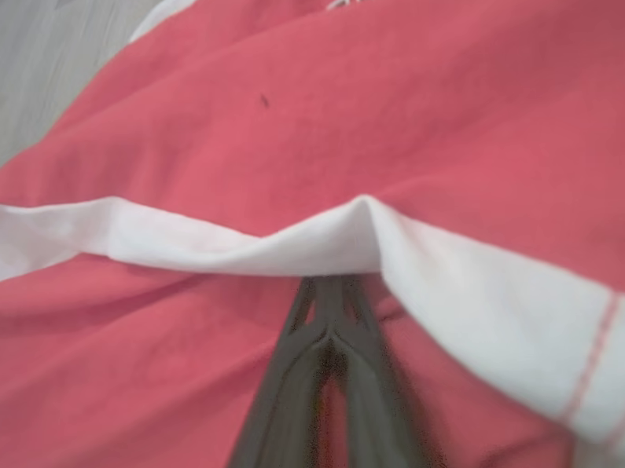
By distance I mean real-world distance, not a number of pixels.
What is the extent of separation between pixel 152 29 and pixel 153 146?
0.232 ft

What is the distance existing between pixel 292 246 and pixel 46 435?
108 millimetres

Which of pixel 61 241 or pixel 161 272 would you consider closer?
pixel 161 272

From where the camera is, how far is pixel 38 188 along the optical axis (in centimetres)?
13.0

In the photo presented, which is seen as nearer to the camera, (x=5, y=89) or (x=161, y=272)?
(x=161, y=272)

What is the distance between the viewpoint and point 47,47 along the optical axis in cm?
113.6

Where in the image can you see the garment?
[454,97]

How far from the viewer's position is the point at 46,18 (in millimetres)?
1230

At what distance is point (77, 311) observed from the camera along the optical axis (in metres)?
0.124

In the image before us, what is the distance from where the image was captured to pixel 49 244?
134mm

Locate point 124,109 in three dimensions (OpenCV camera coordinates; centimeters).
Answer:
(-5.7, -3.8, 11.9)

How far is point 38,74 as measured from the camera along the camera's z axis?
42.69 inches

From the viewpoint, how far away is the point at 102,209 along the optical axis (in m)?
0.120

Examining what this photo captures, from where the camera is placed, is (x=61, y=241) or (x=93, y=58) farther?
(x=93, y=58)

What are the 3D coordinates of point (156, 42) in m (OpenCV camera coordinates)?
(-0.058, -0.071, 0.144)

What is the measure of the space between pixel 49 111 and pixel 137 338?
1.110m

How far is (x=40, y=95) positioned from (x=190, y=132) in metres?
1.198

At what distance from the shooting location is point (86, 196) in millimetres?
124
